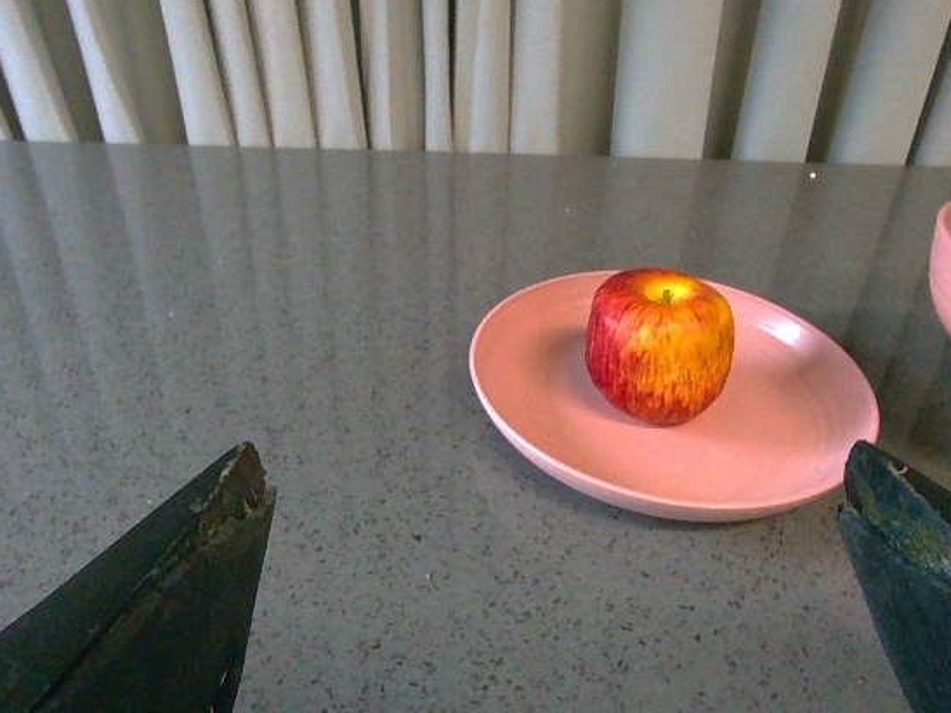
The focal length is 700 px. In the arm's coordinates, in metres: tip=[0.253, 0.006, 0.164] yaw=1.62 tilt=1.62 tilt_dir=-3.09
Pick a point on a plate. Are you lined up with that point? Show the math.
Plate: pixel (759, 460)
Spot straight below the gripper: below the picture
Error right in the picture: about 0.125 m
Error up in the picture: about 0.169 m
Picture right, in the arm's axes = (cos(yaw), sin(yaw)) = (cos(1.62), sin(1.62)) = (-0.049, 0.999)
Picture up, in the arm's axes = (-sin(yaw), cos(yaw)) = (-0.999, -0.049)
Move = error right * picture right + error up * picture up = 0.125 * (-0.049, 0.999) + 0.169 * (-0.999, -0.049) = (-0.175, 0.117) m
Target = tip + move = (0.253, 0.006) + (-0.175, 0.117) = (0.078, 0.123) m
Length of the move = sqrt((-0.175)^2 + 0.117^2) = 0.211 m
Lined up (within 0.02 m)? 0.211 >= 0.02, so no
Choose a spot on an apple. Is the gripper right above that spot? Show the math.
Apple: pixel (662, 346)
Spot straight below the gripper: below the picture
Error right in the picture: about 0.075 m
Error up in the picture: about 0.182 m
Picture right, in the arm's axes = (cos(yaw), sin(yaw)) = (cos(1.62), sin(1.62)) = (-0.049, 0.999)
Picture up, in the arm's axes = (-sin(yaw), cos(yaw)) = (-0.999, -0.049)
Move = error right * picture right + error up * picture up = 0.075 * (-0.049, 0.999) + 0.182 * (-0.999, -0.049) = (-0.185, 0.066) m
Target = tip + move = (0.253, 0.006) + (-0.185, 0.066) = (0.068, 0.072) m
Length of the move = sqrt((-0.185)^2 + 0.066^2) = 0.196 m
Lined up (within 0.02 m)? 0.196 >= 0.02, so no
